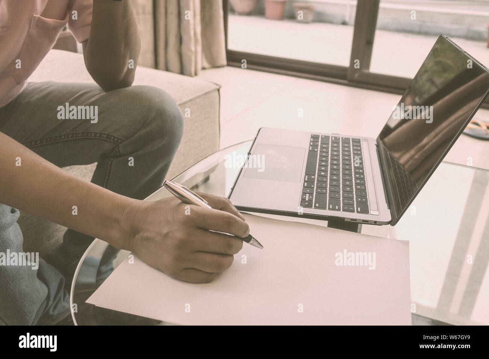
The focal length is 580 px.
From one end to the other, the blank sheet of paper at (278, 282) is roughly 35.0cm.
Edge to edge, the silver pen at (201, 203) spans 1.0cm.
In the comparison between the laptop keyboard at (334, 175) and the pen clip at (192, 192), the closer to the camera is the pen clip.
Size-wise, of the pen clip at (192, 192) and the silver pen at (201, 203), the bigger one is the silver pen.
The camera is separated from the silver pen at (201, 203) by 65.0cm.
